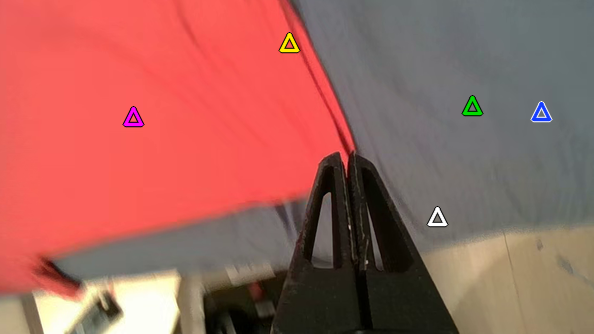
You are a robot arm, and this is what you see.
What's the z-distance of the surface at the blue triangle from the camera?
roughly 223 mm
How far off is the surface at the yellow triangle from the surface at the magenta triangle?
roughly 165 mm
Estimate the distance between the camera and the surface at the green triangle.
roughly 235 mm
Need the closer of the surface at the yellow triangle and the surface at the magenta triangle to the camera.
the surface at the yellow triangle
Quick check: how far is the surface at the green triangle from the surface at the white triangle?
roughly 90 mm
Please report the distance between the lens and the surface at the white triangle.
roughly 270 mm
